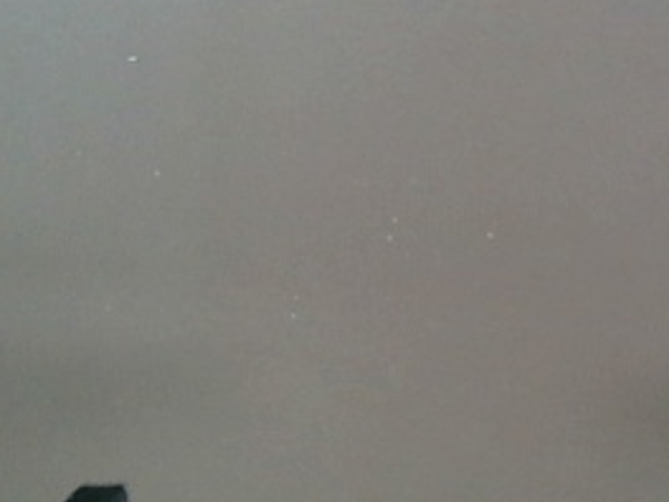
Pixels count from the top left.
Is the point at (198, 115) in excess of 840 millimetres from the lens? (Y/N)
N.
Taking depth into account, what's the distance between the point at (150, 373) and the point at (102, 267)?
66 millimetres.
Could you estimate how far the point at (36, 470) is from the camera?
607 millimetres.
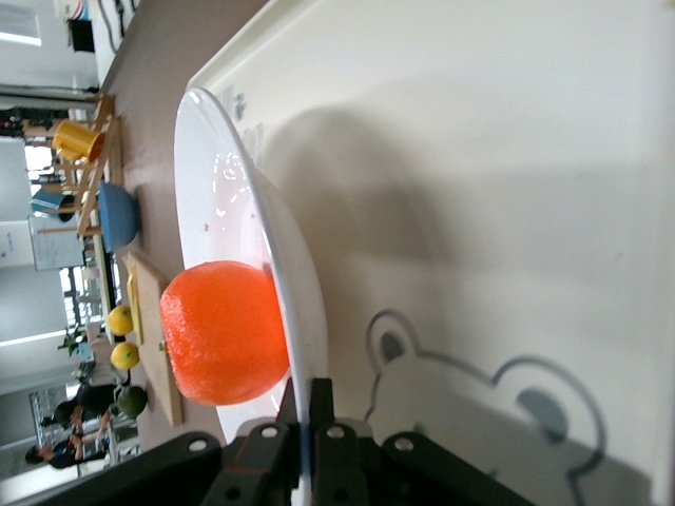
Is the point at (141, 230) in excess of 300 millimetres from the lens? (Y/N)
Y.
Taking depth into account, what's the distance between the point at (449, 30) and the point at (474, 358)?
112 millimetres.
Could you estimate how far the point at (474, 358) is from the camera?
142 millimetres.
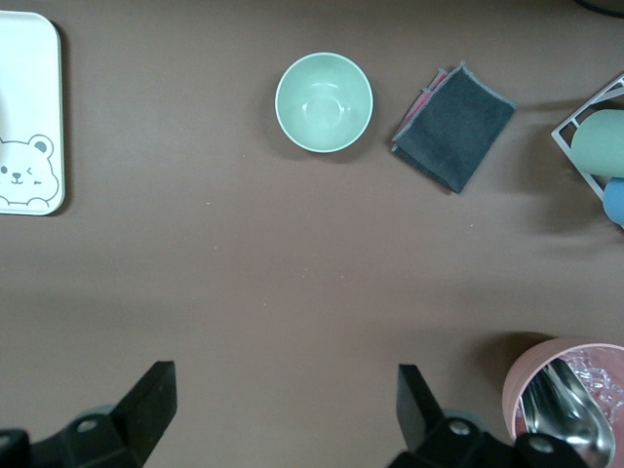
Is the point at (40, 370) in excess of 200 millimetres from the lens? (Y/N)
Y.
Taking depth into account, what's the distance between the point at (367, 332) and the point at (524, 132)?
358 millimetres.
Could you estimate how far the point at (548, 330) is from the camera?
549 millimetres.
